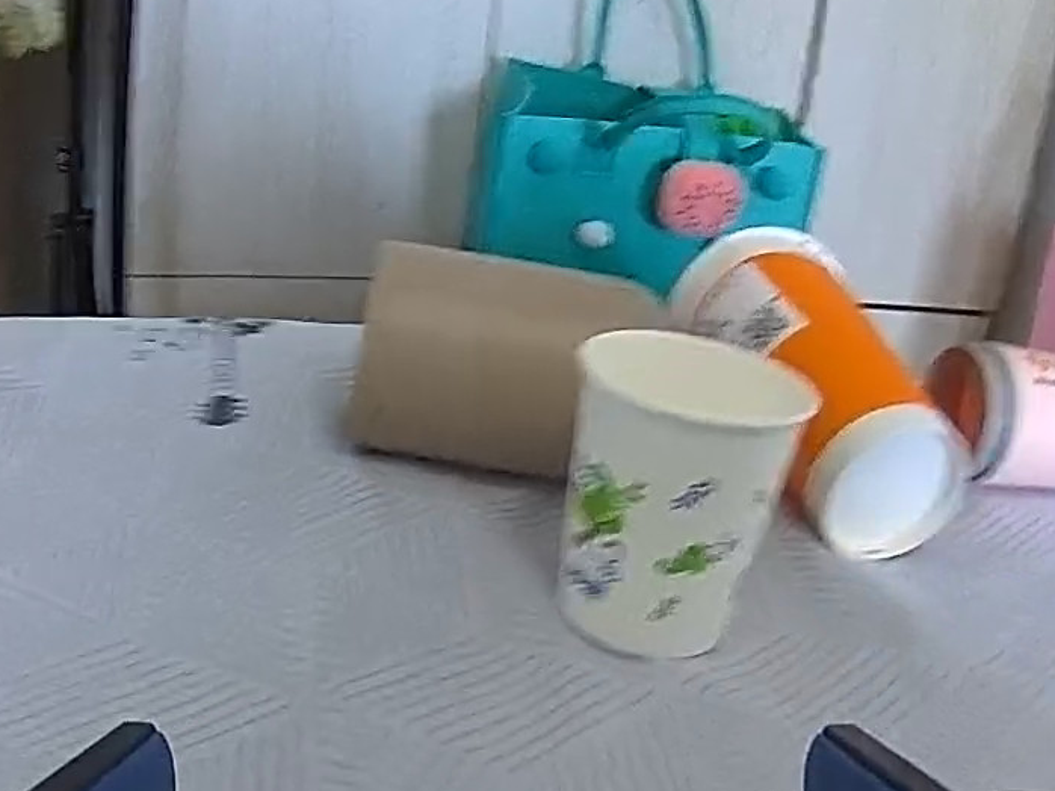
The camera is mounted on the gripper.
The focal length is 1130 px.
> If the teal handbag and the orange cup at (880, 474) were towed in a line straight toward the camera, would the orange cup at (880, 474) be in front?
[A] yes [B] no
[A] yes
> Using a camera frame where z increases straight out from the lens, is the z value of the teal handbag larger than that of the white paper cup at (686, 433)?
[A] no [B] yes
[B] yes
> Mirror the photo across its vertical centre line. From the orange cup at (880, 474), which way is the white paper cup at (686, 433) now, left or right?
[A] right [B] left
[A] right
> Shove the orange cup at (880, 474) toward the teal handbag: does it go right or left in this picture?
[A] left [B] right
[A] left
